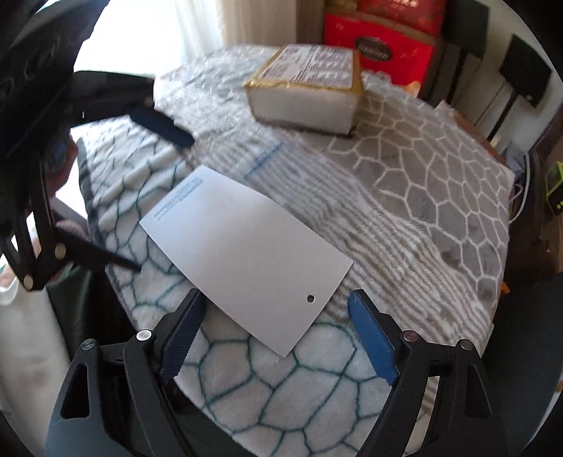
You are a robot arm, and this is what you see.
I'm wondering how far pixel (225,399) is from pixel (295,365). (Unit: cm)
4.3 cm
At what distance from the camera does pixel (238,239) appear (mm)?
135 mm
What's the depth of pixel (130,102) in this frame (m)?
0.103 m
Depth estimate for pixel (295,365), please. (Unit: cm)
9.9 cm
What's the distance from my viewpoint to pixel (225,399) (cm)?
8.9 cm
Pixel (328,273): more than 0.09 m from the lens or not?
Yes
